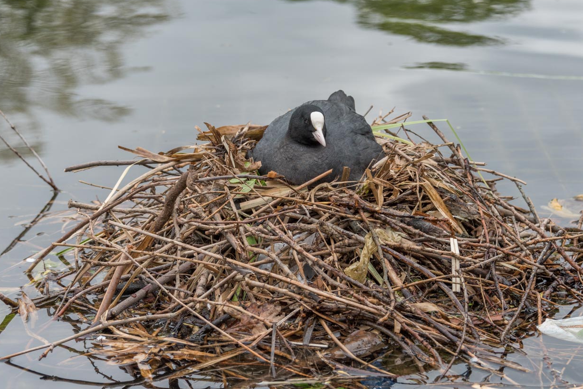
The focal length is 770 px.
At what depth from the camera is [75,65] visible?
7061 millimetres

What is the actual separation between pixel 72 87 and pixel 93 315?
3.53m

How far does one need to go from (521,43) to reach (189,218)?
4824 millimetres

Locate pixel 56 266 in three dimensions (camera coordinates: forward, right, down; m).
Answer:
(4.15, -1.26, 0.39)

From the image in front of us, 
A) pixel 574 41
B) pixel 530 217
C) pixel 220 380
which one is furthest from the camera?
pixel 574 41

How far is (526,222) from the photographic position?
3.73 meters

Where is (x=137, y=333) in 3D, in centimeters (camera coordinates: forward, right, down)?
(334, -66, 60)

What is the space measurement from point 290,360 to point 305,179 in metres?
0.89

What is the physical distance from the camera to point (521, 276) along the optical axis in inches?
143

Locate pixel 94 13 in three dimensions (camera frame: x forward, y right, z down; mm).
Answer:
(8288, -2117, -1955)

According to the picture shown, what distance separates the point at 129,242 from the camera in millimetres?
3711

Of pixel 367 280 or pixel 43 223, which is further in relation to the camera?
pixel 43 223

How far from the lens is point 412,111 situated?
19.4 ft

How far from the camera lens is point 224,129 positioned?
13.0ft

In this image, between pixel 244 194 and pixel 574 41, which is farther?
pixel 574 41

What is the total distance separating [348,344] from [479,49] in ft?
15.5

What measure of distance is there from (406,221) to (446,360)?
677mm

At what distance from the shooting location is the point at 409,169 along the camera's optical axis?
12.3 feet

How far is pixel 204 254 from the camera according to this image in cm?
325

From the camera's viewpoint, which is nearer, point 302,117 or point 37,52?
point 302,117

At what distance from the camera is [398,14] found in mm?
8048

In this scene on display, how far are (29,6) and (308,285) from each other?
639cm

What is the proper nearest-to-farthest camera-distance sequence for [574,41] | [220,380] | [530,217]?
[220,380] → [530,217] → [574,41]
